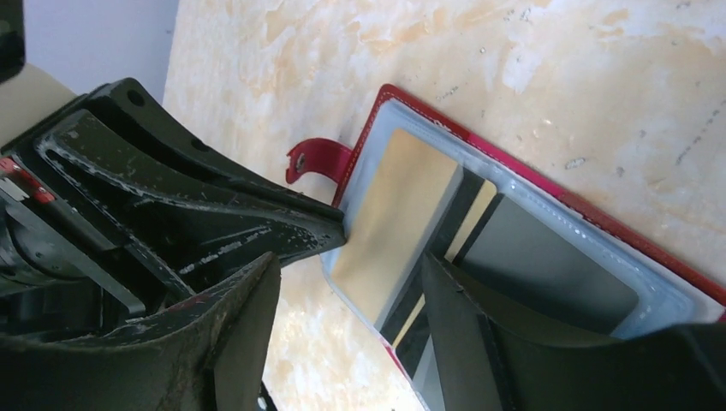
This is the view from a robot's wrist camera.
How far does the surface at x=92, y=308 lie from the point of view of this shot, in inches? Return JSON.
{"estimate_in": 12.7}
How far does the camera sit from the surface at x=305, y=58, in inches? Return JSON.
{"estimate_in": 9.8}
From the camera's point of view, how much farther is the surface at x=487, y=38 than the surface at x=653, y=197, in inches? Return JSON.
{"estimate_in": 1.7}
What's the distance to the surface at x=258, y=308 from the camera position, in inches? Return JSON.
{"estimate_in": 4.4}
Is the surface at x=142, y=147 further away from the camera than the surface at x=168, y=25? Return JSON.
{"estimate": false}
